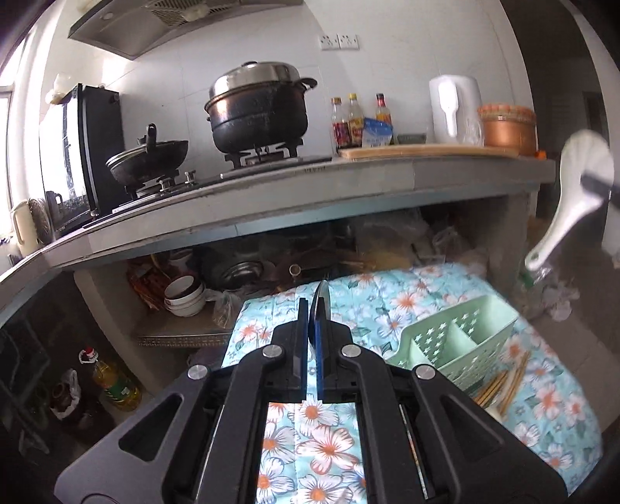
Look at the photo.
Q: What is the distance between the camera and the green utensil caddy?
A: 222mm
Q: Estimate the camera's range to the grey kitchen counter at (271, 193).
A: 428mm
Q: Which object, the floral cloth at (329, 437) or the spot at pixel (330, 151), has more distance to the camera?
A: The spot at pixel (330, 151)
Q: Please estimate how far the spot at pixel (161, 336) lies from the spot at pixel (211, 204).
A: 554mm
